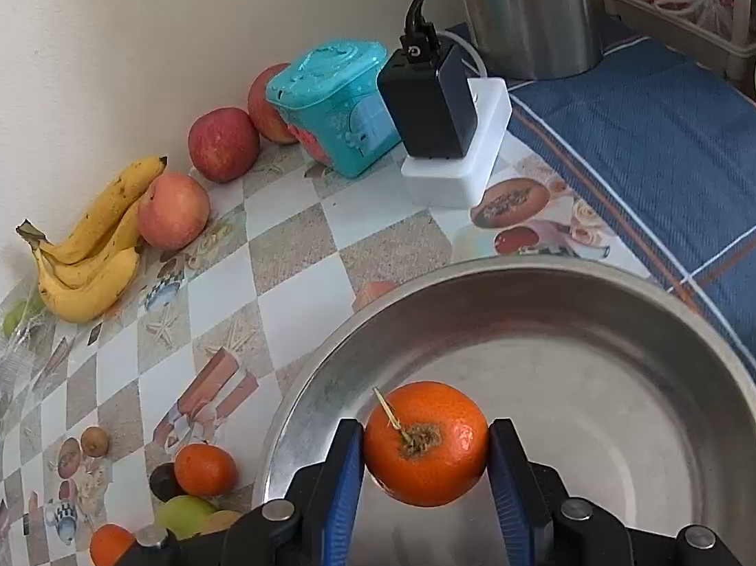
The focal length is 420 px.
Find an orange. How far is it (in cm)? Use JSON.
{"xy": [432, 463], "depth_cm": 10.6}
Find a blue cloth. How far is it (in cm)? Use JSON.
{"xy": [730, 211], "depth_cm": 20.5}
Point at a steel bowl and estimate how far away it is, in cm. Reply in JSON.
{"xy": [620, 391], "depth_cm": 18.3}
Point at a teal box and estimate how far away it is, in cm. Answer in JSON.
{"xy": [325, 97], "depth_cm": 24.2}
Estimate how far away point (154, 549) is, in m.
0.061
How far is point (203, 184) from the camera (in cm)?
39.3
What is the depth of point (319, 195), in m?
0.314
